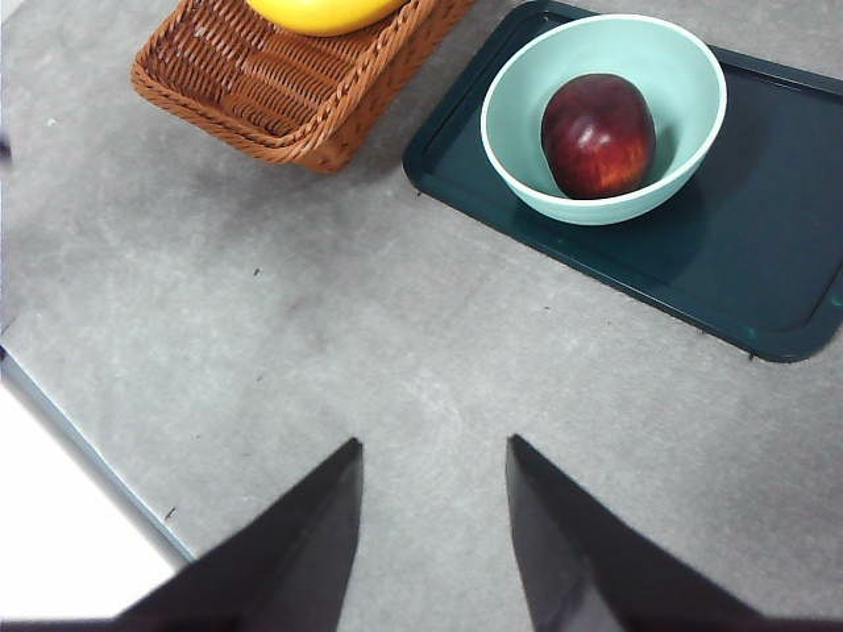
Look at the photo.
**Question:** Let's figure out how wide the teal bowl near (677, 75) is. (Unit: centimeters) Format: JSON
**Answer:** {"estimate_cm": 12.1}

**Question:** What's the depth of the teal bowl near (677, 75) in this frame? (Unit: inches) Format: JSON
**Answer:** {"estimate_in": 12.6}

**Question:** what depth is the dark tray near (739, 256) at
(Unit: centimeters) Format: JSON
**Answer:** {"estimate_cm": 31.0}

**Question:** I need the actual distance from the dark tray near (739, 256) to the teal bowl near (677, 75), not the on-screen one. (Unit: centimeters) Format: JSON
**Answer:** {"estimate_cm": 10.2}

